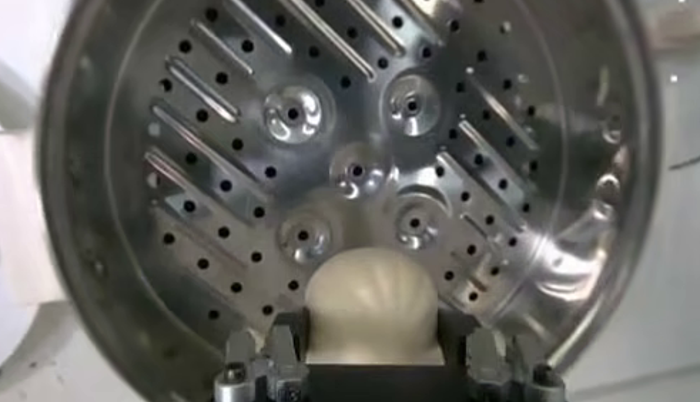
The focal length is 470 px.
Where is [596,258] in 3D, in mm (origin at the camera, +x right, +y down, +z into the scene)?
(143, 33, 268)

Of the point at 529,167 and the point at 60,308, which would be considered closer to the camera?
the point at 529,167

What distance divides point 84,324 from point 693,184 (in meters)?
0.581

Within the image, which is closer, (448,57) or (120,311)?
(120,311)

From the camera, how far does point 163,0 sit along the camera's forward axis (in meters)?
0.238

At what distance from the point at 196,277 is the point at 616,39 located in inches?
10.38

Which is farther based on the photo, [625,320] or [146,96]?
[625,320]

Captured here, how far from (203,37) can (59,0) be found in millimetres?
190

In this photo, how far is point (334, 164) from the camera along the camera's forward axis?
0.283 meters

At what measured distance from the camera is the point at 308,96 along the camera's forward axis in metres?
0.272

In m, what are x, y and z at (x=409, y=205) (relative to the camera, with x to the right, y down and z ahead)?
(0.038, 0.003, 0.294)

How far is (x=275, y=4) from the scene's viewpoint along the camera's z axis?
259 mm

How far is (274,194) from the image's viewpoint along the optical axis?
28.1 cm

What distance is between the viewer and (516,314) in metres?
0.300

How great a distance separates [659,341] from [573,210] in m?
0.367

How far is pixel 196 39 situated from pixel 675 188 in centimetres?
50.7

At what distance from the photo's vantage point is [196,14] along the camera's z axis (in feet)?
0.823

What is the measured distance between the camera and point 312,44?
0.267 metres

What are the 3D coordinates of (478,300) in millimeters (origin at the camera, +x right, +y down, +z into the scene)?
(88, 68, 318)

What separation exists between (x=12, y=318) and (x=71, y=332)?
50 mm

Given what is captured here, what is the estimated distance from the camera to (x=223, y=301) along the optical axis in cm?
28.6

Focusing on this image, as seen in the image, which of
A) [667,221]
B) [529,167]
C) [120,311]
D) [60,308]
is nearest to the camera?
[120,311]

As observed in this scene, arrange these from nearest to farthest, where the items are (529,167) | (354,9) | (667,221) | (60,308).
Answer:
(354,9), (529,167), (60,308), (667,221)
